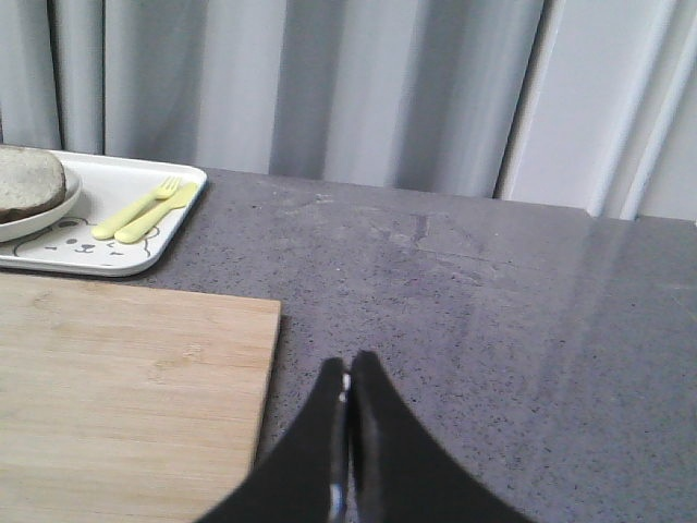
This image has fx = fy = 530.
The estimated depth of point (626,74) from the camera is 668 millimetres.
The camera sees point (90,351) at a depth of 352 millimetres.
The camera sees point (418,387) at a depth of 383 millimetres.
